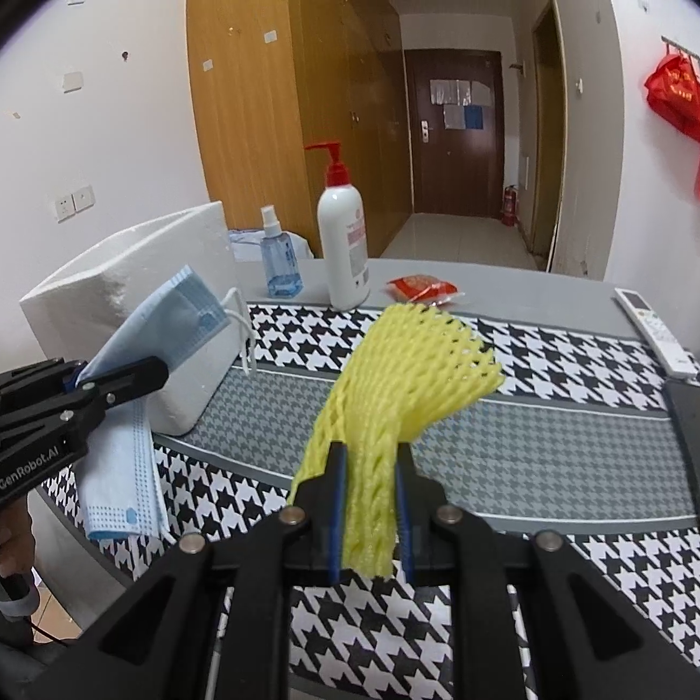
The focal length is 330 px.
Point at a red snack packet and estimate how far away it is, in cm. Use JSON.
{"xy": [429, 290], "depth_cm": 37.1}
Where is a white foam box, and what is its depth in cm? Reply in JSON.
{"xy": [154, 256], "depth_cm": 19.9}
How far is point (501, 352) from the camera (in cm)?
31.3
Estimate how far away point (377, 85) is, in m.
1.867
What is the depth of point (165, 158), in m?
1.068
